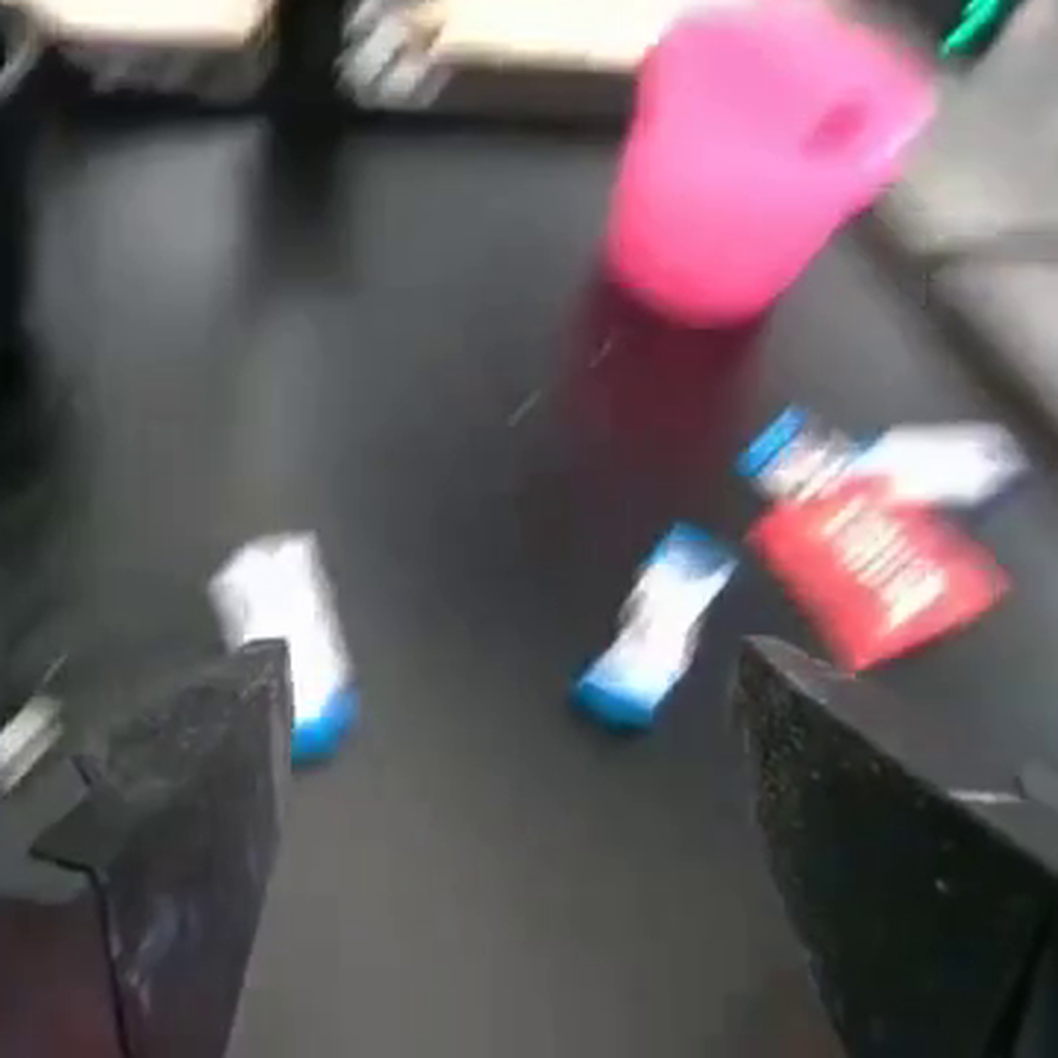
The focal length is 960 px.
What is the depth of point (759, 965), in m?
0.330
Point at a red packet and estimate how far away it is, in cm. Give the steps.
Location: (891, 577)
Endpoints: (830, 494), (934, 636)
Size in the image = √((934 - 830)² + (636 - 494)²) = 176 px
Physical size ≈ 8.1 cm
Distance from the camera = focal length · physical size / size in the image = 960 · 8.1 / 176 = 44.2 cm
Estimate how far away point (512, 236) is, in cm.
57.5
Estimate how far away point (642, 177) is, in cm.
53.4
